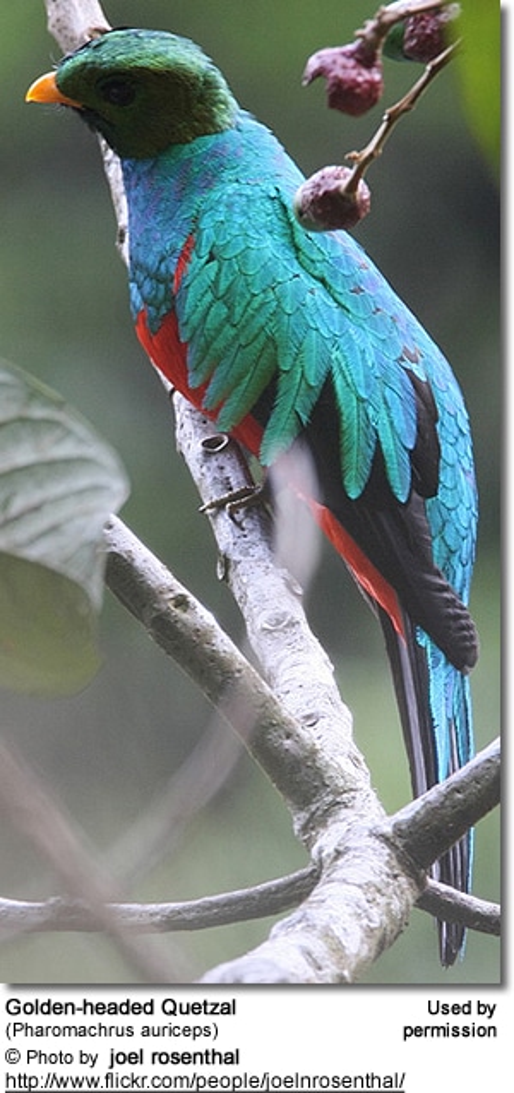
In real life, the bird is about 13.4 inches long.
